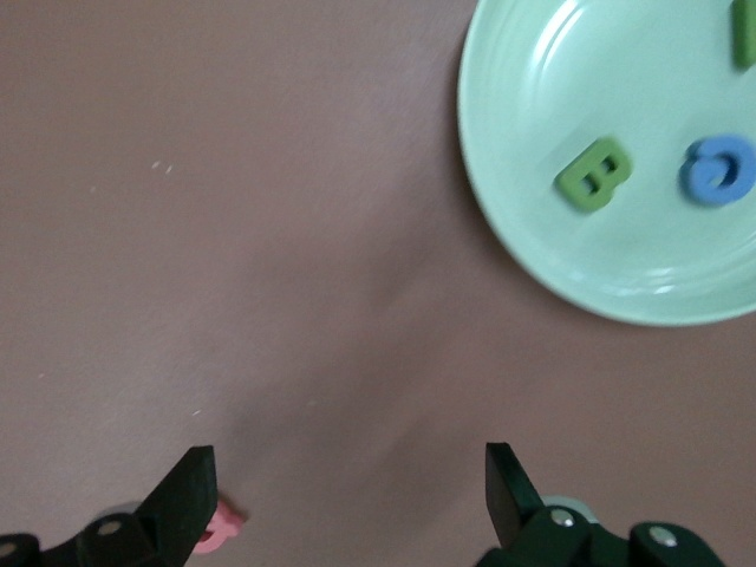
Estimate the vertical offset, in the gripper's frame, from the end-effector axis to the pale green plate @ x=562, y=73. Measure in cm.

15.1 up

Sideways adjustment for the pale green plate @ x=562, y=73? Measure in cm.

9.6 to the right

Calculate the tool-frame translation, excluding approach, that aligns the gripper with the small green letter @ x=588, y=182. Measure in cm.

11.0 to the right and 10.2 up

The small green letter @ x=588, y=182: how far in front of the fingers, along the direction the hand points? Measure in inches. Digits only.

2.5

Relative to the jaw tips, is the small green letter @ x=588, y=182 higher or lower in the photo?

higher

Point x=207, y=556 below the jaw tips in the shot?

yes

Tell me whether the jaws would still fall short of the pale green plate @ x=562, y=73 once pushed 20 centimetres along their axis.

no

